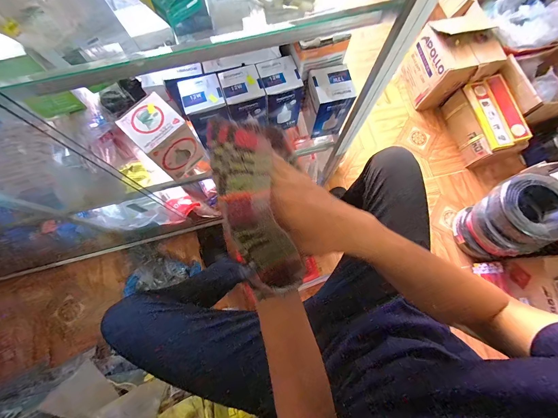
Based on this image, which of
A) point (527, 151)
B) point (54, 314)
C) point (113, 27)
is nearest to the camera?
point (113, 27)

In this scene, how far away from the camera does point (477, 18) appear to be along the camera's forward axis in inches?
44.34

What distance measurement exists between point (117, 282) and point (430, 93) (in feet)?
5.00

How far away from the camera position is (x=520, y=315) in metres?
0.29

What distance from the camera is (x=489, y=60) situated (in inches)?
40.47

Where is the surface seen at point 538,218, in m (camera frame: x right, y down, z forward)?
(0.810, 0.030, 0.802)

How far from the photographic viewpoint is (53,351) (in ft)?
3.03

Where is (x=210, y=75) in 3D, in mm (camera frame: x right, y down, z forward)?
(-147, -286, 553)

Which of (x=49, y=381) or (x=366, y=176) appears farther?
(x=49, y=381)

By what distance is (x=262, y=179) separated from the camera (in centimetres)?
24.5

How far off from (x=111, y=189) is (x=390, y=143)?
1.12 metres

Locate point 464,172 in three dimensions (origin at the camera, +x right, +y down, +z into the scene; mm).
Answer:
(829, -165, 1149)

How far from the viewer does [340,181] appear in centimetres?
115.6

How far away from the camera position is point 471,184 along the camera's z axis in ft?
3.76

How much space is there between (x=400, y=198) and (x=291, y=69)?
14.87 inches

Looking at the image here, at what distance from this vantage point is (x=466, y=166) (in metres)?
1.16

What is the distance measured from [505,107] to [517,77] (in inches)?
4.91

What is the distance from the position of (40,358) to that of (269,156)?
1.18 meters

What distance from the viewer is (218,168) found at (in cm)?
24.6

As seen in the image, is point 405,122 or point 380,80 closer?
point 380,80

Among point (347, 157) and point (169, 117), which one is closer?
point (169, 117)

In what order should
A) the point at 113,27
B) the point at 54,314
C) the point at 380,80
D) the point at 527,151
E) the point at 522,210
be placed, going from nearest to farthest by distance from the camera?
the point at 380,80
the point at 113,27
the point at 522,210
the point at 54,314
the point at 527,151

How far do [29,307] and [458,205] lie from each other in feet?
5.74
